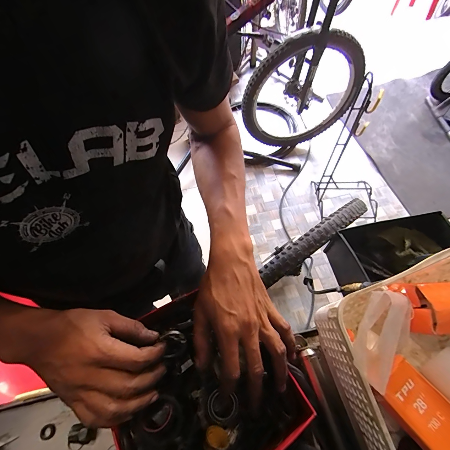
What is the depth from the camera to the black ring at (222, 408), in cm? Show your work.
Edge pixels: (218, 389), (218, 425)
True span across the view: about 4.2 cm
Span in the image = 425 - 389 = 36 px
Focal length: about 260 px
Depth = focal length * true span / span in the image = 260 * 4.2 / 36 = 30.3 cm
